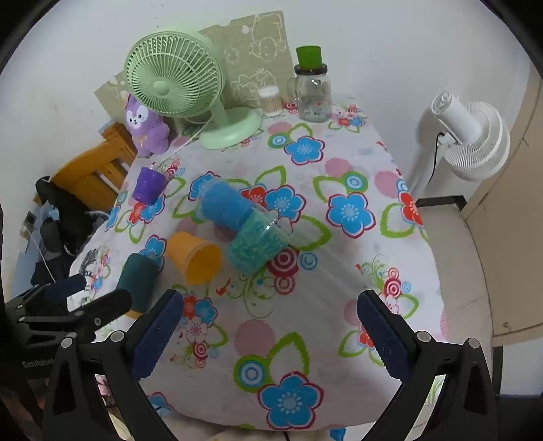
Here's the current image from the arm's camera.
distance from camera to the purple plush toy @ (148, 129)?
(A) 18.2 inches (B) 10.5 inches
(A) 18.2 inches

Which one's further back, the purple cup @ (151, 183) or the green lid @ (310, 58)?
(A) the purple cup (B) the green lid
(A) the purple cup

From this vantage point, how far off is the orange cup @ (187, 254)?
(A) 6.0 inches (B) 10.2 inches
(B) 10.2 inches

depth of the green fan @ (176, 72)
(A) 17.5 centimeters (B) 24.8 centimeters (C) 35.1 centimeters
(B) 24.8 centimeters

